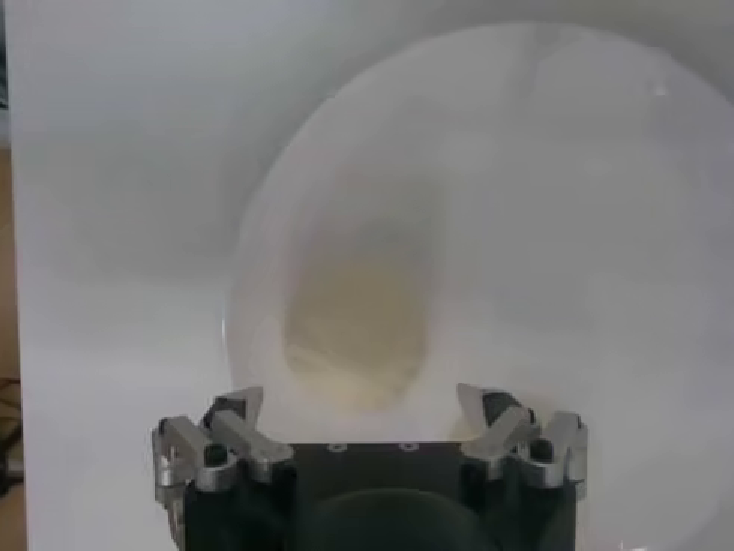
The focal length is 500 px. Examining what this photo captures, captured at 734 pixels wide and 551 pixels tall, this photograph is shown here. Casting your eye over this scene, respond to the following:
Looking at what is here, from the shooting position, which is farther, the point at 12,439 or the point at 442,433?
the point at 12,439

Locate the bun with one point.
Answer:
(353, 332)

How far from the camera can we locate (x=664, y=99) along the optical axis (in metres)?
0.26

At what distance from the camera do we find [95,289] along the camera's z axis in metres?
0.27

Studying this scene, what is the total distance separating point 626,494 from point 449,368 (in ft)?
0.43

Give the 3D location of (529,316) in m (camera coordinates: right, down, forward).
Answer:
(0.092, 0.023, 0.288)

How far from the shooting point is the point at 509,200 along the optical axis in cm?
27.6

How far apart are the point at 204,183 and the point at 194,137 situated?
0.03m

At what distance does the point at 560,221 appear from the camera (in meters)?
0.28

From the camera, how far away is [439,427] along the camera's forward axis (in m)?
0.30

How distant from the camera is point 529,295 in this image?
0.29 metres

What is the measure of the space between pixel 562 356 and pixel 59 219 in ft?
0.97

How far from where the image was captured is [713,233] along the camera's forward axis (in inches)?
11.05

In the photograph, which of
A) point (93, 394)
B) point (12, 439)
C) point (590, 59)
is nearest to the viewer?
point (590, 59)

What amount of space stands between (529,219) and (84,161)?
24.6cm

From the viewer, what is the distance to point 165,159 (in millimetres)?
264

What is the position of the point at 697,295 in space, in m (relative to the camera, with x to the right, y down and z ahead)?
(0.185, 0.011, 0.286)

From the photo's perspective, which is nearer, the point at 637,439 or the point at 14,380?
the point at 637,439
